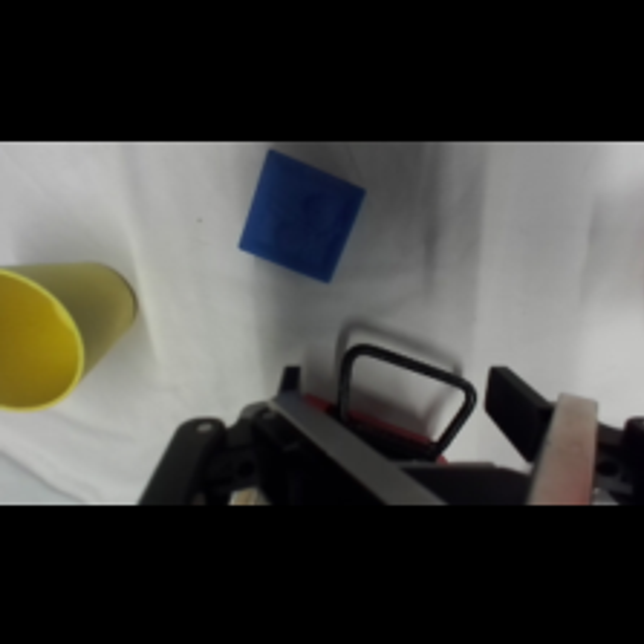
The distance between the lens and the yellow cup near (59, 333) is 25.4 cm.
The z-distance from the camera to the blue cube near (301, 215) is 19.9 cm.
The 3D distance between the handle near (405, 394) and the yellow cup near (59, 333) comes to 26.5 cm.
